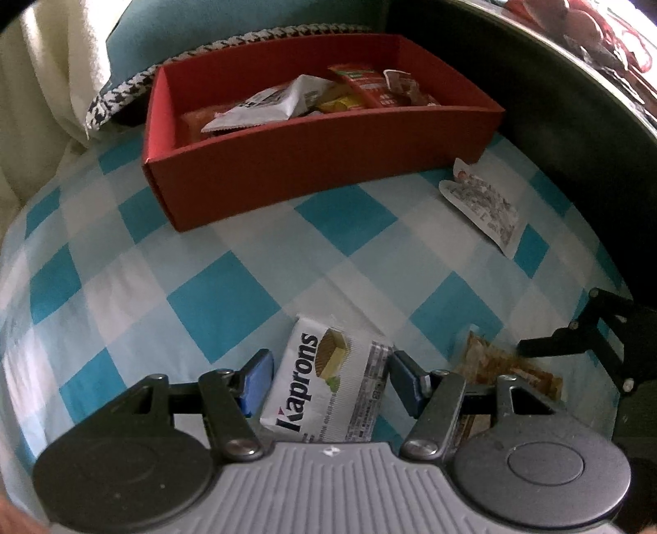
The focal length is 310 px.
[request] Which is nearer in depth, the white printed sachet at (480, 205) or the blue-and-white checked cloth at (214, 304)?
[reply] The blue-and-white checked cloth
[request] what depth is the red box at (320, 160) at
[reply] 7.9 inches
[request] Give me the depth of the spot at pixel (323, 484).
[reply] 2.0 inches
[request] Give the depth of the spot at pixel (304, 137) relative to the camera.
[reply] 6.9 inches
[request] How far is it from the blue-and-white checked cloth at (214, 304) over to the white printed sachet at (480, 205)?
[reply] 8.7 inches
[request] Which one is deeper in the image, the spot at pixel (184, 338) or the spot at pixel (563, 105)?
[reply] The spot at pixel (563, 105)
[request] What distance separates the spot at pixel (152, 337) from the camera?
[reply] 6.7 inches
